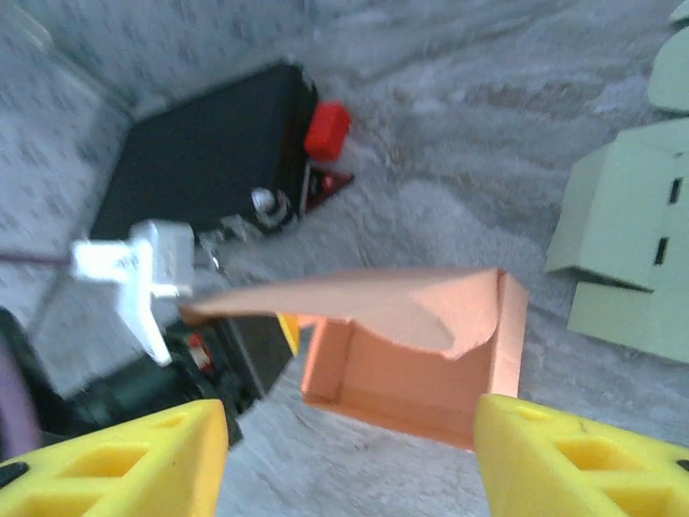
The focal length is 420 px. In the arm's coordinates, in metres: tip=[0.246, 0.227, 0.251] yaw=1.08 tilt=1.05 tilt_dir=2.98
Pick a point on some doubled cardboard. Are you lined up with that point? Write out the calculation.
Doubled cardboard: pixel (422, 361)
Going straight down, the gripper lands at: (528, 467)
Error right in the picture ~ -0.061 m
Error up in the picture ~ 0.078 m
Picture right, in the arm's axes = (cos(yaw), sin(yaw)) = (cos(1.08), sin(1.08)) = (0.471, 0.882)
Picture up, in the arm's axes = (-sin(yaw), cos(yaw)) = (-0.882, 0.471)
Move = error right * picture right + error up * picture up = -0.061 * (0.471, 0.882) + 0.078 * (-0.882, 0.471) = (-0.098, -0.017) m
New position = tip + move = (0.246, 0.227) + (-0.098, -0.017) = (0.148, 0.210) m
Length of the move = sqrt((-0.098)**2 + (-0.017)**2) = 0.099 m
Lined up (within 0.02 m)? 0.099 >= 0.02, so no
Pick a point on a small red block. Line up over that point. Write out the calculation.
Small red block: pixel (331, 121)
Going straight down, the gripper lands at: (528, 467)
Error right in the picture ~ -0.121 m
Error up in the picture ~ 0.343 m
Picture right, in the arm's axes = (cos(yaw), sin(yaw)) = (cos(1.08), sin(1.08)) = (0.471, 0.882)
Picture up, in the arm's axes = (-sin(yaw), cos(yaw)) = (-0.882, 0.471)
Move = error right * picture right + error up * picture up = -0.121 * (0.471, 0.882) + 0.343 * (-0.882, 0.471) = (-0.360, 0.055) m
New position = tip + move = (0.246, 0.227) + (-0.360, 0.055) = (-0.114, 0.282) m
Length of the move = sqrt((-0.360)**2 + 0.055**2) = 0.364 m
Lined up already (within 0.02 m)? 0.364 >= 0.02, so no
